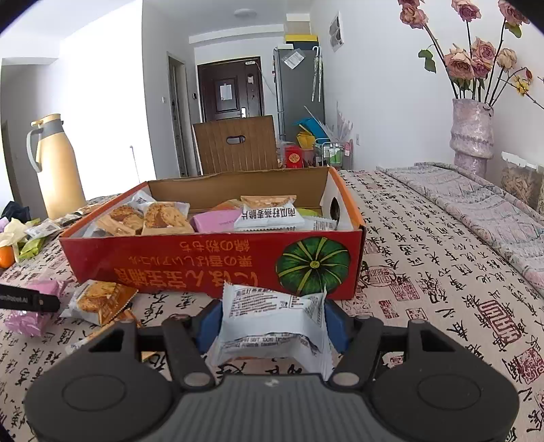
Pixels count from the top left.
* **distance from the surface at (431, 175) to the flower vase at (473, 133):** 17.0 cm
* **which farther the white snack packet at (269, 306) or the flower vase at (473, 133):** the flower vase
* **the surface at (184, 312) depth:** 21.1 cm
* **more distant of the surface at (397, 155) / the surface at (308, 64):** the surface at (308, 64)
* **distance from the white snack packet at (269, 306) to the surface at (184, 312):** 11.4 cm
